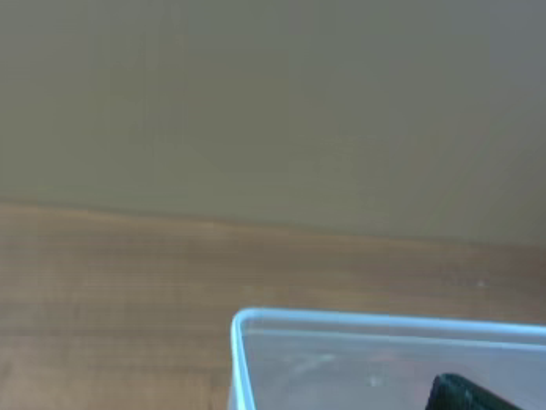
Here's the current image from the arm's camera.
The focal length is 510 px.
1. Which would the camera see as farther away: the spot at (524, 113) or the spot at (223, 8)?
the spot at (524, 113)
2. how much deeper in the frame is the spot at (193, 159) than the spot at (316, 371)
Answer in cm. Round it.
around 26 centimetres
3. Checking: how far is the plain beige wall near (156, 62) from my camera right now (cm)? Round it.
around 58 centimetres
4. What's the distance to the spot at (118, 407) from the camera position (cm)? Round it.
around 37 centimetres
